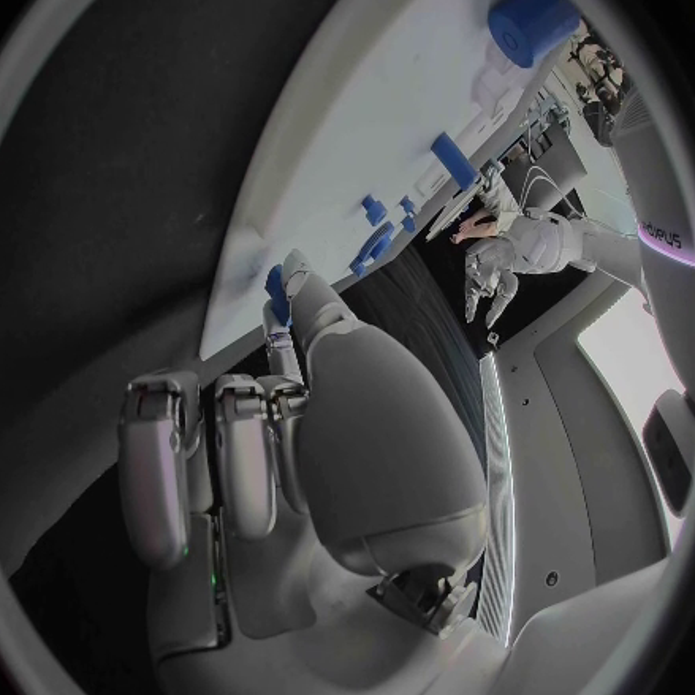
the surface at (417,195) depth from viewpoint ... 26.2 centimeters
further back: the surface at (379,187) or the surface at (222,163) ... the surface at (379,187)
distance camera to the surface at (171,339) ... 10.7 centimeters
